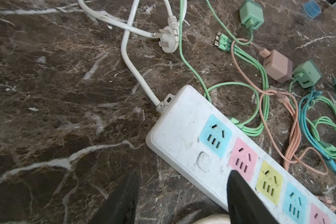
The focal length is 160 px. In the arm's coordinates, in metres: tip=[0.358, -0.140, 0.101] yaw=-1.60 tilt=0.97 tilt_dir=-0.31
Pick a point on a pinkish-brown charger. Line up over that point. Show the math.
Pinkish-brown charger: pixel (278, 65)
Going straight down, the gripper lands at: (148, 177)
Error right in the image ≈ 0.211 m
Error up in the image ≈ 0.163 m
Image right, in the arm's axes = (cos(yaw), sin(yaw)) = (cos(-1.60), sin(-1.60)) = (-0.029, -1.000)
Image up, in the arm's axes = (-sin(yaw), cos(yaw)) = (1.000, -0.029)
Move = error right × image right + error up × image up = 0.211 × (-0.029, -1.000) + 0.163 × (1.000, -0.029) = (0.157, -0.216) m
Goal = tip + move = (0.358, -0.140) + (0.157, -0.216) = (0.515, -0.356) m
Distance to move = √(0.157² + (-0.216)²) = 0.267 m
Already lined up (within 0.02 m)? 0.267 ≥ 0.02, so no
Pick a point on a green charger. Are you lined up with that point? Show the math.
Green charger: pixel (250, 12)
Going straight down, the gripper lands at: (148, 177)
Error right in the image ≈ 0.166 m
Error up in the image ≈ 0.262 m
Image right, in the arm's axes = (cos(yaw), sin(yaw)) = (cos(-1.60), sin(-1.60)) = (-0.029, -1.000)
Image up, in the arm's axes = (-sin(yaw), cos(yaw)) = (1.000, -0.029)
Move = error right × image right + error up × image up = 0.166 × (-0.029, -1.000) + 0.262 × (1.000, -0.029) = (0.257, -0.174) m
Goal = tip + move = (0.358, -0.140) + (0.257, -0.174) = (0.615, -0.314) m
Distance to move = √(0.257² + (-0.174)²) = 0.310 m
Lined up (within 0.02 m)? 0.310 ≥ 0.02, so no
